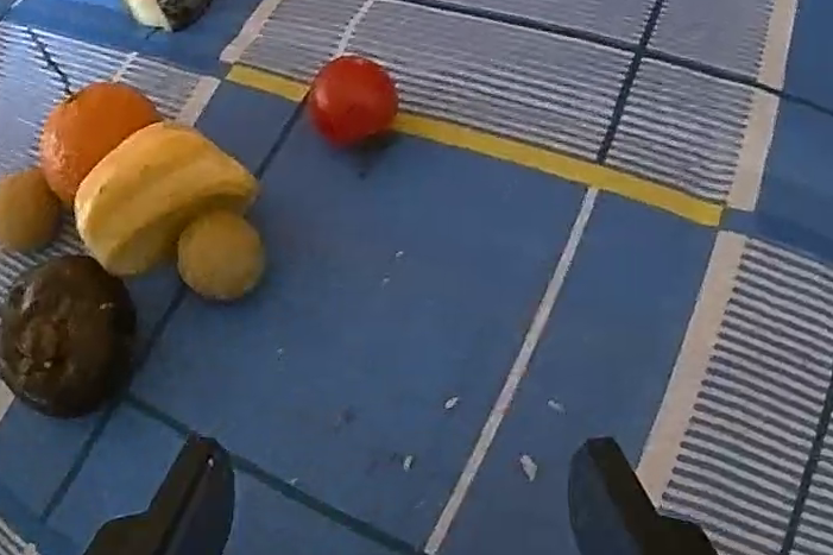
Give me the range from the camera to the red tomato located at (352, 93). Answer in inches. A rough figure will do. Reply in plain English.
In this image, the depth of the red tomato located at (352, 93) is roughly 8 in.

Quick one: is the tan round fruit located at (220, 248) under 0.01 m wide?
no

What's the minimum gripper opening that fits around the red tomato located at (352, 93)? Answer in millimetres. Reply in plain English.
To fit around the red tomato located at (352, 93), the fingers should spread 26 mm.

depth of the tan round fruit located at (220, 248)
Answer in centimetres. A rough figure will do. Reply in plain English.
Relative to the camera, the tan round fruit located at (220, 248) sits at a depth of 19 cm.

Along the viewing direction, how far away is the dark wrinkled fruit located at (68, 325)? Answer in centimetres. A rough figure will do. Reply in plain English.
Looking through the camera, the dark wrinkled fruit located at (68, 325) is about 18 cm away.

